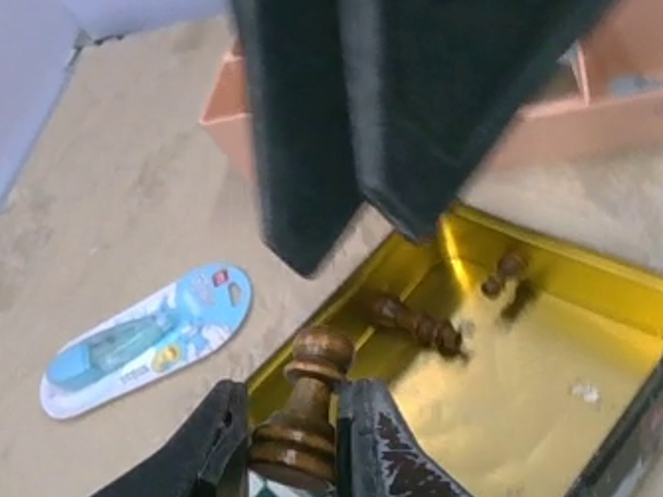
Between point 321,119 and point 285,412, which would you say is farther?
point 321,119

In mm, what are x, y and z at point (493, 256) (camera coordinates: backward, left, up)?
(-479, -92, -5)

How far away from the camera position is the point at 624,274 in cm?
40.0

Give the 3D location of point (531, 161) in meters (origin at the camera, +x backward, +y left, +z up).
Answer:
(-0.536, -0.127, 0.055)

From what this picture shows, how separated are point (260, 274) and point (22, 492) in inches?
8.24

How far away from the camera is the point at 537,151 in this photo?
1.736 feet

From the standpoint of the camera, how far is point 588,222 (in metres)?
0.492

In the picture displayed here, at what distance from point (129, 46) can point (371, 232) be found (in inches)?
17.00

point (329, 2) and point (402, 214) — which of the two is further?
point (329, 2)

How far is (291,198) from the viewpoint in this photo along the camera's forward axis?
16.0cm

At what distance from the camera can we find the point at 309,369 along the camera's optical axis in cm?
14.6

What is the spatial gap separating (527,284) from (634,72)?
0.524 ft

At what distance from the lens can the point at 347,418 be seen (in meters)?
0.126

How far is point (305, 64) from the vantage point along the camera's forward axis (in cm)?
16.7

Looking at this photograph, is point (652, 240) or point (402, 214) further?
point (652, 240)

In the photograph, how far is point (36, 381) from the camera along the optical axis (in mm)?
616

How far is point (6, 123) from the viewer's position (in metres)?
0.853

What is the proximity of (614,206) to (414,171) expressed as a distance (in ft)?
1.300

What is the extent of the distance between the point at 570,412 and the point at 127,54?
2.033 feet

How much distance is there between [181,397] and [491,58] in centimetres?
44.7

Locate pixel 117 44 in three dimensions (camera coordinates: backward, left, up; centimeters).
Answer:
(-88.6, 22.0, 21.0)

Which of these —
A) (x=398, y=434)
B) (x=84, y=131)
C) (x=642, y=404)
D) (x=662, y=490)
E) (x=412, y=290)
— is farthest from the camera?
(x=84, y=131)

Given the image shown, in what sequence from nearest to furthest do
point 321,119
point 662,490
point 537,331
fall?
1. point 321,119
2. point 662,490
3. point 537,331
